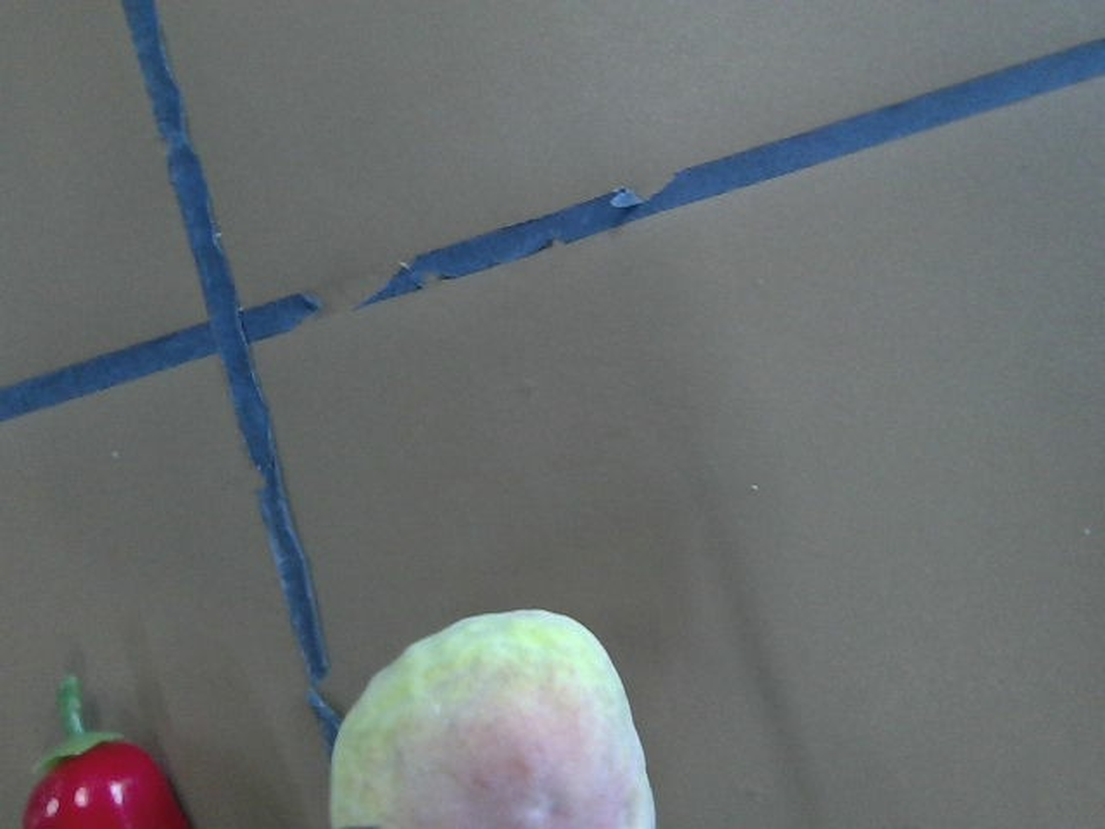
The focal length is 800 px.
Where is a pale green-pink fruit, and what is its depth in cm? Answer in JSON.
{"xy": [496, 726], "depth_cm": 16.2}
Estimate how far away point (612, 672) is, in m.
0.194
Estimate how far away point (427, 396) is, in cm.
23.3
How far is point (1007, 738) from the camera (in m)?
0.216
